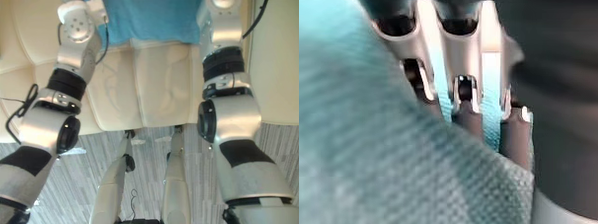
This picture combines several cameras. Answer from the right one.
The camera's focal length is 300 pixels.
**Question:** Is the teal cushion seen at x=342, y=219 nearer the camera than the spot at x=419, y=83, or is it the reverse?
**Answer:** teal cushion seen at x=342, y=219

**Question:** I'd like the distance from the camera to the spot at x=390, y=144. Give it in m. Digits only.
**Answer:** 0.098

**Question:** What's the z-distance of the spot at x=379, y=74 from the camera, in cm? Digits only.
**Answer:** 10.7

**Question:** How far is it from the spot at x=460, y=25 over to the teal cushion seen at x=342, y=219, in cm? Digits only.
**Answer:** 8.4

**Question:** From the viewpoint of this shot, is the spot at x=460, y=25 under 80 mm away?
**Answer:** no

